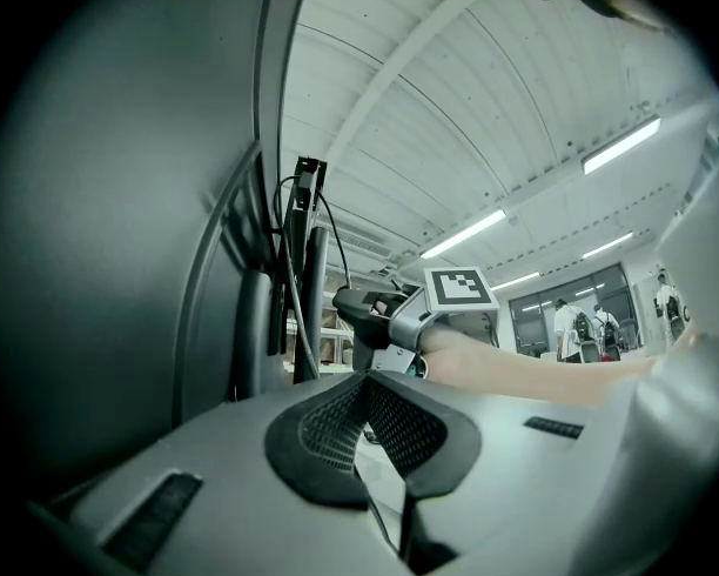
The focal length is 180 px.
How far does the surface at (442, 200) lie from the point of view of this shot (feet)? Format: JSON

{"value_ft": 6.2}

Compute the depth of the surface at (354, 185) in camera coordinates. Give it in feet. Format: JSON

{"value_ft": 5.9}

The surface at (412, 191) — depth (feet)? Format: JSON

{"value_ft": 6.0}

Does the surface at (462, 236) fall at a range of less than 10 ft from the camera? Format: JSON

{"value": true}

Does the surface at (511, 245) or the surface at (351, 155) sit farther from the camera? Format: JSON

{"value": "surface at (511, 245)"}

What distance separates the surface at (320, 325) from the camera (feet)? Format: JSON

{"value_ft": 1.2}

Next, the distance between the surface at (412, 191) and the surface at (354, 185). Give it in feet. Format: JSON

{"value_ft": 2.2}

